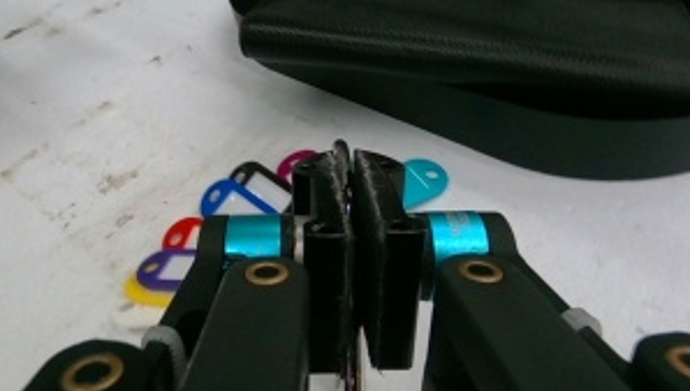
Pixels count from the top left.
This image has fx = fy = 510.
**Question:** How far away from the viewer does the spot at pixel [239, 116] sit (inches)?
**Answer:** 10.6

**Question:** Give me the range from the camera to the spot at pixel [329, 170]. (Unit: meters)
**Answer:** 0.110

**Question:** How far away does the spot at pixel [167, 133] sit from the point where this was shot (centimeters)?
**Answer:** 27.0

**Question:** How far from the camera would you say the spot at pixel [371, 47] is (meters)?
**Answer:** 0.207

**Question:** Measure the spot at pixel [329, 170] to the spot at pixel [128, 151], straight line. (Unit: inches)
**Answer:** 7.5

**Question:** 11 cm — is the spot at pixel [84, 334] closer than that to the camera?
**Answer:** Nope.

